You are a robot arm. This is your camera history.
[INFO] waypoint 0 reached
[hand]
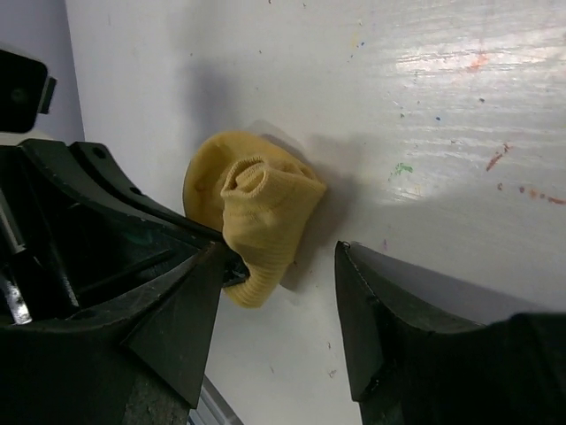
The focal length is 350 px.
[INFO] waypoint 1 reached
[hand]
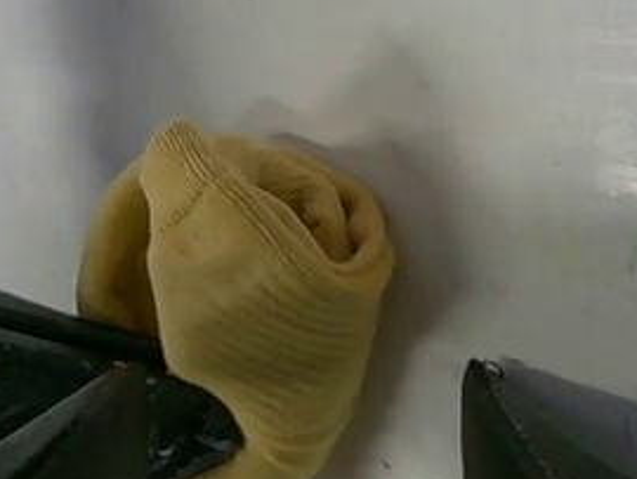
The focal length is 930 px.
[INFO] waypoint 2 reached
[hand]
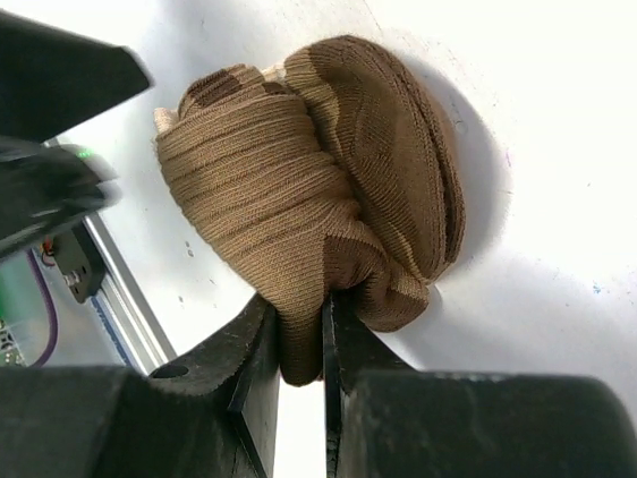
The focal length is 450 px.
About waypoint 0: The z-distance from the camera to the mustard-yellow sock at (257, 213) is 0.139 m.
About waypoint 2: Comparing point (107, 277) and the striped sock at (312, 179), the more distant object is point (107, 277).
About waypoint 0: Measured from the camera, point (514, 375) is 0.035 m away.
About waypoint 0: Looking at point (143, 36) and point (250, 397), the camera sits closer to point (250, 397).
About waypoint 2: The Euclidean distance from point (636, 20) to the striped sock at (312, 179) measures 0.076 m.
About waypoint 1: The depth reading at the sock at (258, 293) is 0.145 m.
